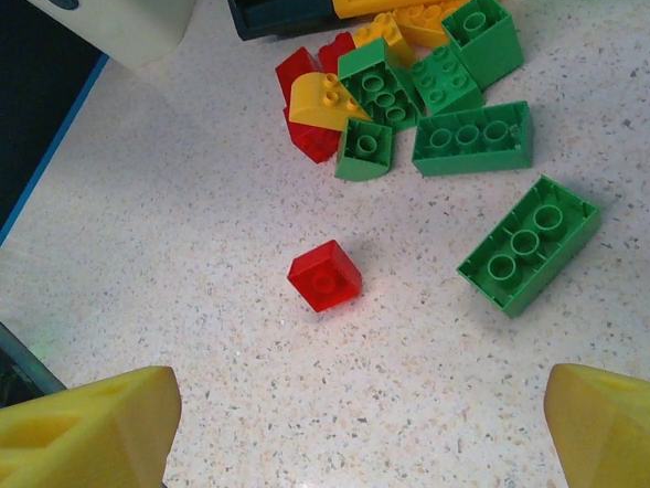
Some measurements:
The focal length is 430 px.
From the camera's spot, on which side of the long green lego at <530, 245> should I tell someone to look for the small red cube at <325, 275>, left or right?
Left.
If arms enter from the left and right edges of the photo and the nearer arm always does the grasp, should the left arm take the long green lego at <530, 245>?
No.
